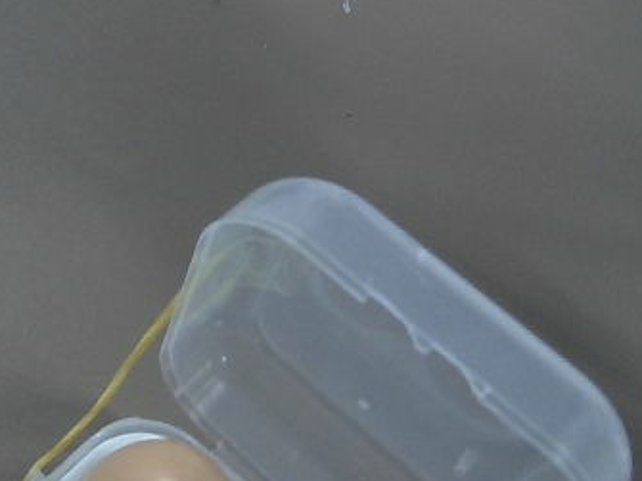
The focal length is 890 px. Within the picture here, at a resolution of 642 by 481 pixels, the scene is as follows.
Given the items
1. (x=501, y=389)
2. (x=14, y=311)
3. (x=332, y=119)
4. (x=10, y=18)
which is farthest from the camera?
(x=332, y=119)

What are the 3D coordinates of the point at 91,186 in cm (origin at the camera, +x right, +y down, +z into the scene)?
(-9.1, -2.2, 34.8)

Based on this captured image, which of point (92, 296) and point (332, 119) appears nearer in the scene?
point (92, 296)

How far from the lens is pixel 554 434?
0.17 metres

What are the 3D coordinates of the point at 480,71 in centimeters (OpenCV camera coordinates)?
(9.1, -9.7, 53.3)

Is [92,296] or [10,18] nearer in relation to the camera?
[92,296]

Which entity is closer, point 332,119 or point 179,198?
point 179,198

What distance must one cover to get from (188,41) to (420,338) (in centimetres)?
30.8

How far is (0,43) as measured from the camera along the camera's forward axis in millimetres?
383

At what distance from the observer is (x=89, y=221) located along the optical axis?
13.24 inches

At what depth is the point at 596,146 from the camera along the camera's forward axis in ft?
1.73

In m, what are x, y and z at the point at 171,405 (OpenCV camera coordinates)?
(-0.050, 0.056, 0.298)

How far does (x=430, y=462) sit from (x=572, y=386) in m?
0.07

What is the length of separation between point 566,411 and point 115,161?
0.24 m

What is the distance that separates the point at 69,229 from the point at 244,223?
0.554 ft

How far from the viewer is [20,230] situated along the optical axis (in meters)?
0.32

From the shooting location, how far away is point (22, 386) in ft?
0.91

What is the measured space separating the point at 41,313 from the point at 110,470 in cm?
9.6

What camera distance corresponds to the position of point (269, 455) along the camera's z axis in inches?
9.89

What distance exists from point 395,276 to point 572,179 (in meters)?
0.34

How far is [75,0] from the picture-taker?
0.42 meters

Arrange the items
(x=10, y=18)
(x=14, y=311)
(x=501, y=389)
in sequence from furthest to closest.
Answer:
(x=10, y=18) → (x=14, y=311) → (x=501, y=389)

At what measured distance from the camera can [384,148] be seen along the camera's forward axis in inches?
17.56
